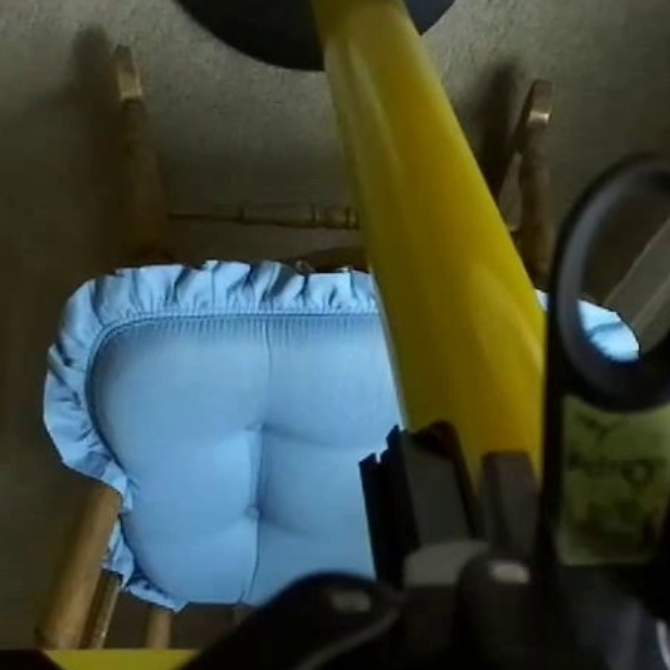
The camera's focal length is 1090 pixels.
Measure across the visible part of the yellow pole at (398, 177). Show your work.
Physical span ≈ 6.0 cm
Opposite edges: (352, 189), (474, 160)
Span in pixels = sqrt((474 - 352)^2 + (189 - 160)^2) = 125 px
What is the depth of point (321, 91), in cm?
121.7
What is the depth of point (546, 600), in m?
0.122
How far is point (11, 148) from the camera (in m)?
1.201
